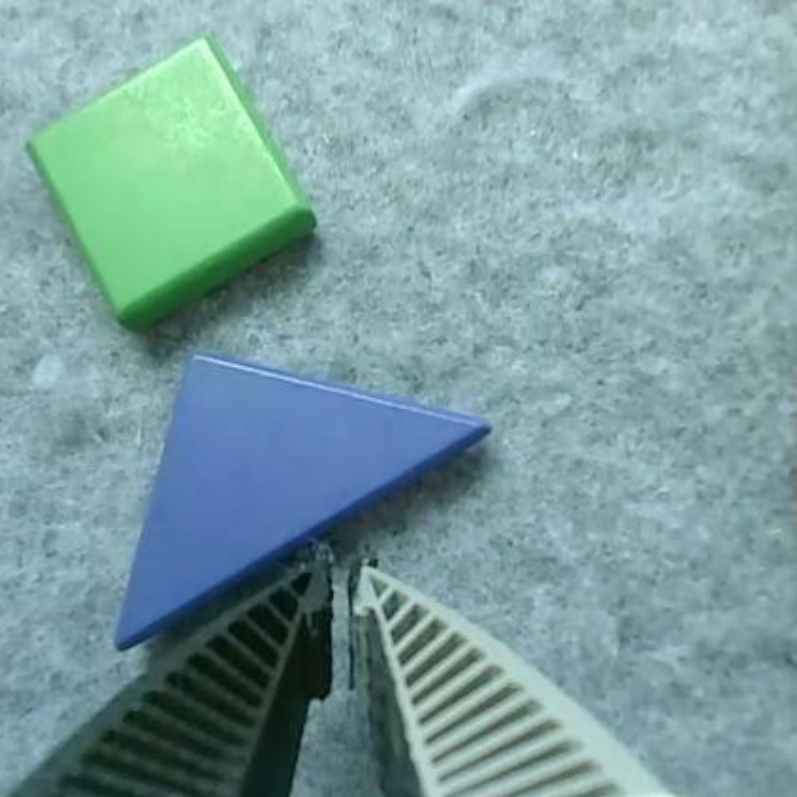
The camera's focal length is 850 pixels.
Do you know how wide the green square near 176,189 is (cm)? Digits only.
3.4
Can you estimate how far the green square near 176,189 is from the blue triangle near 276,453 (cm)? Digits only.
4.5
